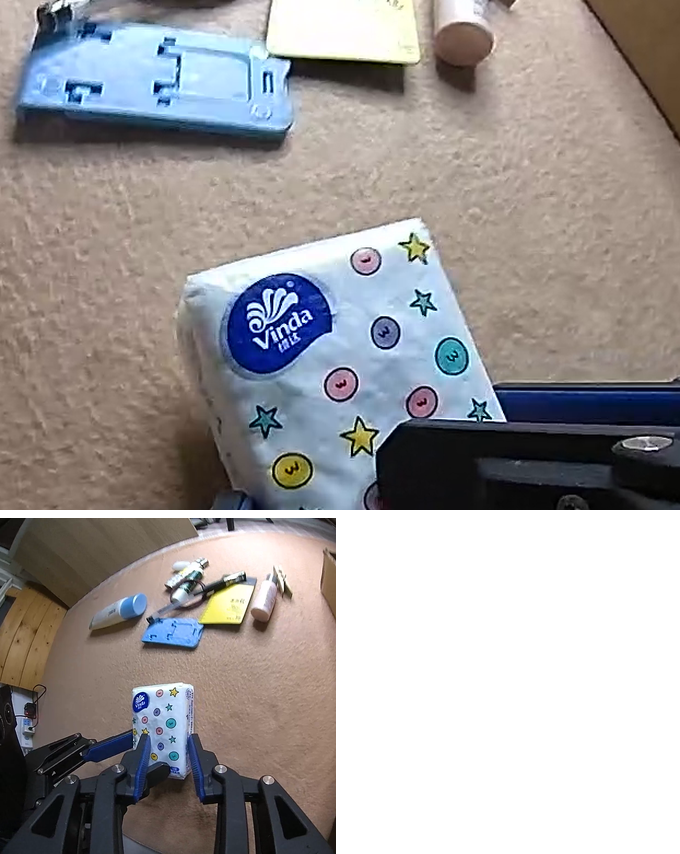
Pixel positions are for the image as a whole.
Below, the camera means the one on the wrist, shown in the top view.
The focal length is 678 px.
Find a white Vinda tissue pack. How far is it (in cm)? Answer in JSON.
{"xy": [344, 430], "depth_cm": 12.6}
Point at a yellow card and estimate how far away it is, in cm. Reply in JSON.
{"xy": [344, 12], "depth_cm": 21.9}
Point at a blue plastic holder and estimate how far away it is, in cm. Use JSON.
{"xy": [154, 91], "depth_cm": 17.6}
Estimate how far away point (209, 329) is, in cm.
12.2
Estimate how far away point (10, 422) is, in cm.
13.4
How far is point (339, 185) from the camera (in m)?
0.190
